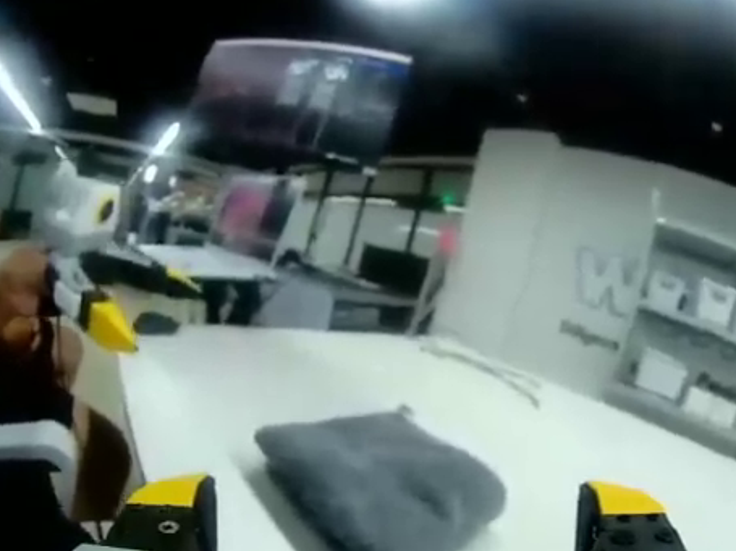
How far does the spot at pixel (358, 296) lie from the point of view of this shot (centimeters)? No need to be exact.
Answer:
268
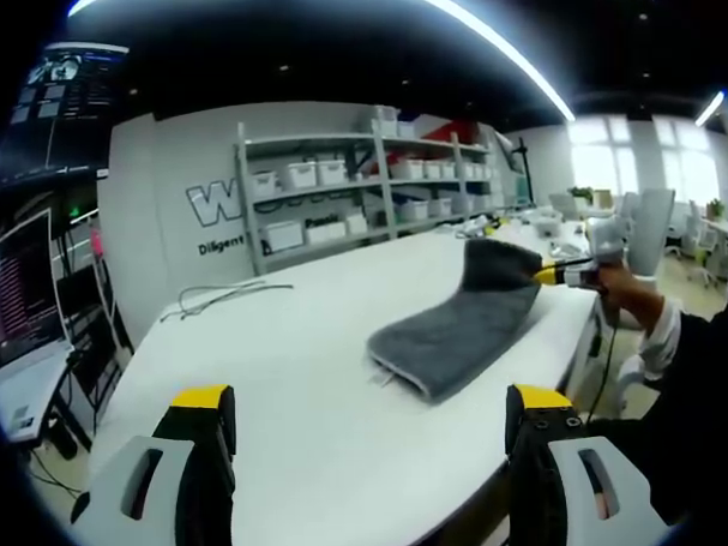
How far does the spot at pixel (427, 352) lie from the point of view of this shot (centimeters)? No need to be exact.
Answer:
32
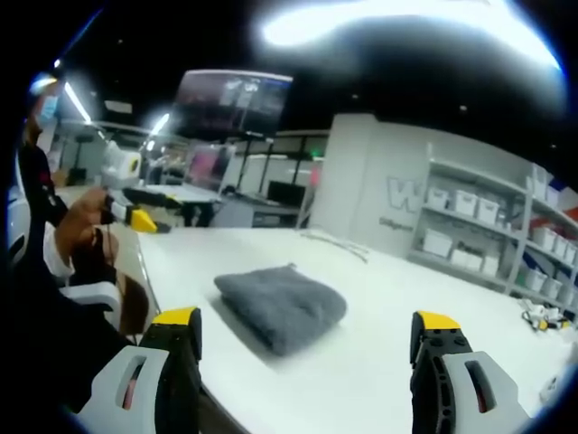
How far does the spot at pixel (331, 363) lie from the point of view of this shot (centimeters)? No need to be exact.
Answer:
23
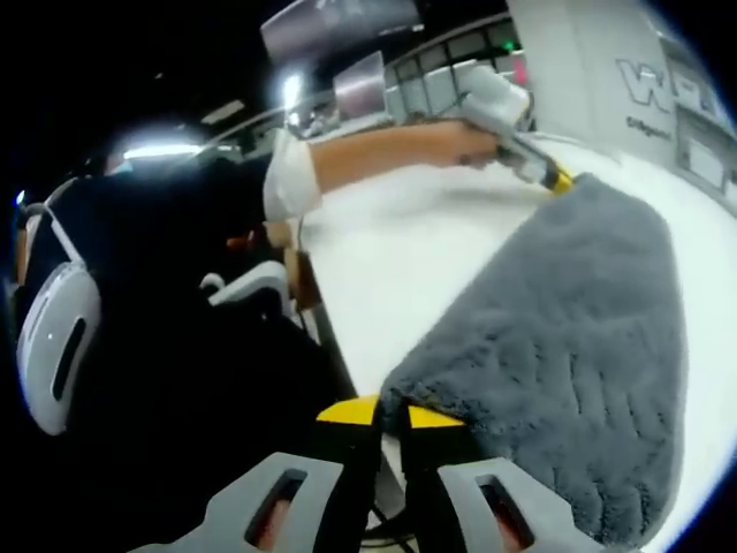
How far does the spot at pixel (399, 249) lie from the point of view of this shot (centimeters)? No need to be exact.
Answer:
25
